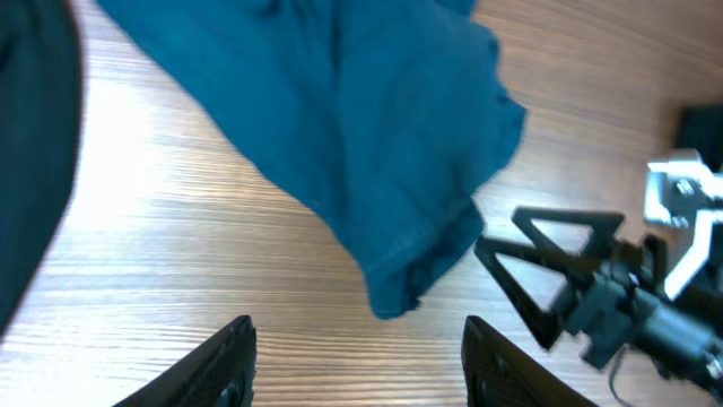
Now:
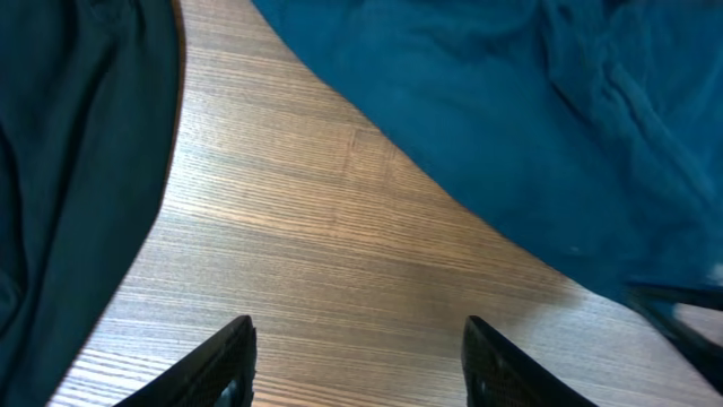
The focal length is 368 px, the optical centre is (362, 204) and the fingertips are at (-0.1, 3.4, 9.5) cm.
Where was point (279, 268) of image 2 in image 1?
[194, 230]
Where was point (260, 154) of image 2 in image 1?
[166, 131]
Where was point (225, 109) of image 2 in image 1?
[130, 93]
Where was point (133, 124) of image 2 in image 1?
[38, 112]
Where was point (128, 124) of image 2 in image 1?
[32, 113]
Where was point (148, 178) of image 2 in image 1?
[58, 160]
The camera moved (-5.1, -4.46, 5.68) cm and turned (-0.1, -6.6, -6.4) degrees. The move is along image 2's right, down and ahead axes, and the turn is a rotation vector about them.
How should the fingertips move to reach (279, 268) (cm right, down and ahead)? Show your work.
In image 1: (194, 230)
Lens distortion: small
Corrected for the turn = (194, 230) rotated by (0.1, 6.6, 6.4) degrees = (241, 212)
Disparity in y = 212 - 268 = -56 px
Pixels from centre = 212 - 204 = 8 px
Depth = (focal length · move down - pixels from centre · move ahead) / disparity = (368 · (-4.46) - 8 · 5.68) / (-56) = (-1641.28 - 45.44) / (-56) = -1686.72 / (-56) = 30.1 cm
Right of the camera = (x - centre x) · depth / focal length = (279 - 362) · 30.1 / 368 = -6.8 cm
Down from the camera = (y - centre y) · depth / focal length = (268 - 204) · 30.1 / 368 = 5.2 cm
Offset = (right, down, depth) - fingertips = (-6.8, 5.2, 30.1) - (-0.1, 3.4, 9.5) = (-6.7, 1.8, 20.6) cm
Between the fingers? no
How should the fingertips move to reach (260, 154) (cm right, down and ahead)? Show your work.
In image 1: (166, 131)
Lens distortion: small
Corrected for the turn = (166, 131) rotated by (0.1, 6.6, 6.4) degrees = (226, 116)
Disparity in y = 116 - 154 = -38 px
Pixels from centre = 116 - 204 = -88 px
Depth = (focal length · move down - pixels from centre · move ahead) / disparity = (368 · (-4.46) - (-88) · 5.68) / (-38) = (-1641.28 - (-499.84)) / (-38) = -1141.44 / (-38) = 30.0 cm
Right of the camera = (x - centre x) · depth / focal length = (260 - 362) · 30.0 / 368 = -8.3 cm
Down from the camera = (y - centre y) · depth / focal length = (154 - 204) · 30.0 / 368 = -4.1 cm
Offset = (right, down, depth) - fingertips = (-8.3, -4.1, 30.0) - (-0.1, 3.4, 9.5) = (-8.2, -7.5, 20.5) cm
Between the fingers? no
